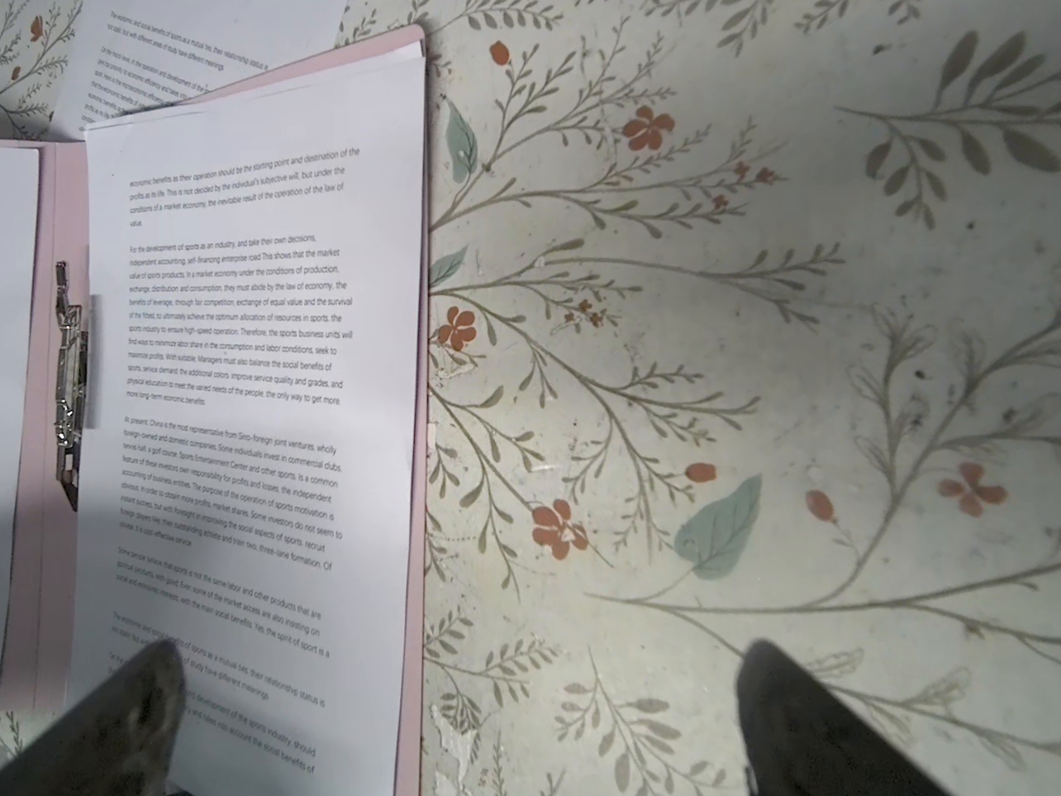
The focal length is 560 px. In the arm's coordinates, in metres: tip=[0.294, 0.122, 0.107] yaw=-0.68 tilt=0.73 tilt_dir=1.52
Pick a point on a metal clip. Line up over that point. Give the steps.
Metal clip: pixel (73, 378)
Going straight down, the gripper lands at: (598, 551)
Error right in the picture ≈ -0.284 m
Error up in the picture ≈ 0.061 m
Picture right, in the arm's axes = (cos(yaw), sin(yaw)) = (cos(-0.68), sin(-0.68)) = (0.778, -0.629)
Picture up, in the arm's axes = (-sin(yaw), cos(yaw)) = (0.629, 0.778)
Move = error right * picture right + error up * picture up = -0.284 * (0.778, -0.629) + 0.061 * (0.629, 0.778) = (-0.183, 0.226) m
Goal = tip + move = (0.294, 0.122) + (-0.183, 0.226) = (0.111, 0.348) m
Distance to move = sqrt((-0.183)^2 + 0.226^2) = 0.291 m
Already lined up (within 0.02 m)? 0.291 >= 0.02, so no
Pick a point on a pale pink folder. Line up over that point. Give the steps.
Pale pink folder: pixel (40, 560)
Going straight down, the gripper lands at: (598, 551)
Error right in the picture ≈ -0.316 m
Error up in the picture ≈ -0.033 m
Picture right, in the arm's axes = (cos(yaw), sin(yaw)) = (cos(-0.68), sin(-0.68)) = (0.778, -0.629)
Picture up, in the arm's axes = (-sin(yaw), cos(yaw)) = (0.629, 0.778)
Move = error right * picture right + error up * picture up = -0.316 * (0.778, -0.629) + (-0.033) * (0.629, 0.778) = (-0.267, 0.173) m
Goal = tip + move = (0.294, 0.122) + (-0.267, 0.173) = (0.027, 0.295) m
Distance to move = sqrt((-0.267)^2 + 0.173^2) = 0.318 m
Already lined up (within 0.02 m)? 0.318 >= 0.02, so no
